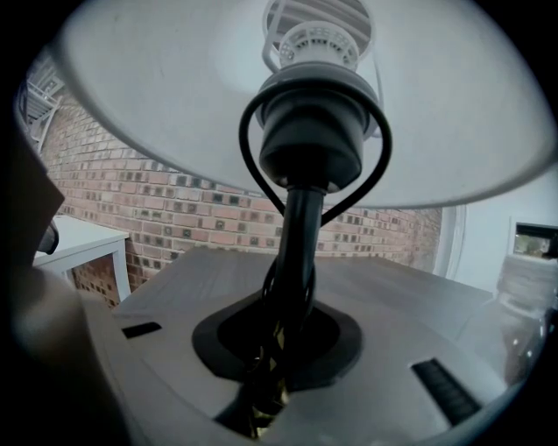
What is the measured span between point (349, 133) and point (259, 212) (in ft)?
1.888

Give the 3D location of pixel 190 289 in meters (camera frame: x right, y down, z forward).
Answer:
(-0.200, 0.151, 0.249)

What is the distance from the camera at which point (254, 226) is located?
0.621 m

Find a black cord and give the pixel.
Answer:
(244, 135)

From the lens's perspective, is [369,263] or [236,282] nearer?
[236,282]

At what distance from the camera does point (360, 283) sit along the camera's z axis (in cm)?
39.5

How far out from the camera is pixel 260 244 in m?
0.635

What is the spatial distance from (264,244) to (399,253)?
1.263m

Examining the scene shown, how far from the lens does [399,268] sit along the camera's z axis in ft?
1.866

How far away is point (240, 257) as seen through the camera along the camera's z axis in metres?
0.530

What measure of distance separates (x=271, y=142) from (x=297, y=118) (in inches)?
0.77

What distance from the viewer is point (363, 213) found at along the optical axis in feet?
2.597

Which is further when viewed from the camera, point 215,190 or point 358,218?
point 358,218

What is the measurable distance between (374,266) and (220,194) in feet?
2.823

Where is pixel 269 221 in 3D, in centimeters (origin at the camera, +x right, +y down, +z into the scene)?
(-4.7, -0.9, 63.7)

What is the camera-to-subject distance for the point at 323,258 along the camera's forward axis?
679 mm

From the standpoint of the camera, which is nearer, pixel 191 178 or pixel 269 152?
pixel 269 152

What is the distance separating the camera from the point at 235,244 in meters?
0.604
